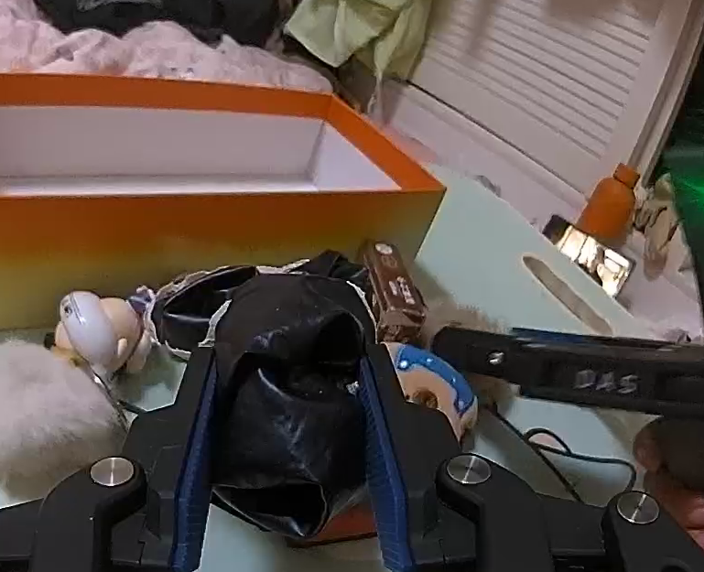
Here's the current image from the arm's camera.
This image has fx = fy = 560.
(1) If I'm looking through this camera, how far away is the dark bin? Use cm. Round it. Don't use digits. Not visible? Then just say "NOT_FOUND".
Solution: NOT_FOUND
(2) Quick one: the white fluffy ball nearer the lens than the point at column 10, row 76? Not visible? Then just say "NOT_FOUND".
Solution: yes
(3) Locate a brown packet with one point. Not visible? Then just say "NOT_FOUND".
Solution: column 395, row 296
